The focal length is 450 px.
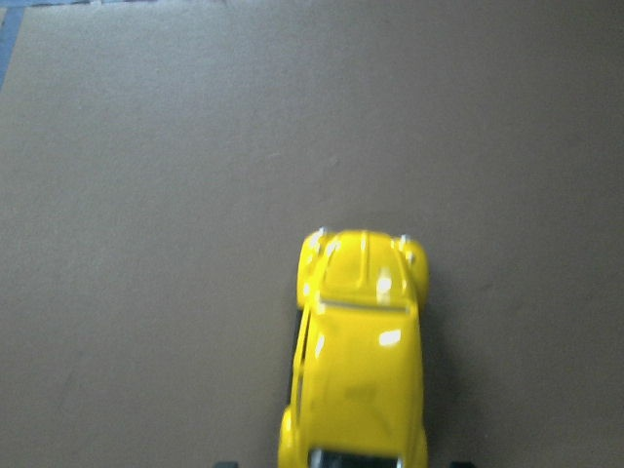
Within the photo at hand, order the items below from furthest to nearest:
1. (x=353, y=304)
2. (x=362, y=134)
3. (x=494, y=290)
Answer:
(x=362, y=134) → (x=494, y=290) → (x=353, y=304)

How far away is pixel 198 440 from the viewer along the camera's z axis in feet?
0.524

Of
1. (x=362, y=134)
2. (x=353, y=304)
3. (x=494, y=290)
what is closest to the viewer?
(x=353, y=304)

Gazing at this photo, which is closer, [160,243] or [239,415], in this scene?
[239,415]

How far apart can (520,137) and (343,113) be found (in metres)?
0.083

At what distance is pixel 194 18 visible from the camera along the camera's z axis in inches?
9.71

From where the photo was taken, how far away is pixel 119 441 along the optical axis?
160 mm

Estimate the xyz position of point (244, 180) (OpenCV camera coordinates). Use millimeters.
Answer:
(-31, -25, 203)

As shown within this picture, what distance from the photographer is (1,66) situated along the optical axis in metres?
0.233

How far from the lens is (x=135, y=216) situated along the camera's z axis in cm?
19.7

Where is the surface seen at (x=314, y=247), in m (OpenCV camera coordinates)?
(0.001, 0.004, 0.166)

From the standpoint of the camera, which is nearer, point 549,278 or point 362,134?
point 549,278

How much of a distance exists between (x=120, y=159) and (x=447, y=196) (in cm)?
14.9

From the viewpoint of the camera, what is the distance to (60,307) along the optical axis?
0.180 metres

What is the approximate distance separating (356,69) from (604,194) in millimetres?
128

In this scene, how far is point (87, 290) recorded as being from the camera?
18.3 centimetres

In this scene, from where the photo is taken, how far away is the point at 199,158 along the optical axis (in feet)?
0.684

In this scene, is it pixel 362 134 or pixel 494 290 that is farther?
pixel 362 134

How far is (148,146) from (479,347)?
0.550ft

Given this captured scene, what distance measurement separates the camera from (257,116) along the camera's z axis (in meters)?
0.218

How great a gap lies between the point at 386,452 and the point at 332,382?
0.024 metres

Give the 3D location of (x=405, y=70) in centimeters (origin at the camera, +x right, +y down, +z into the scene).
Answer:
(4.7, -8.4, 22.8)

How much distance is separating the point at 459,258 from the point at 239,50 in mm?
153
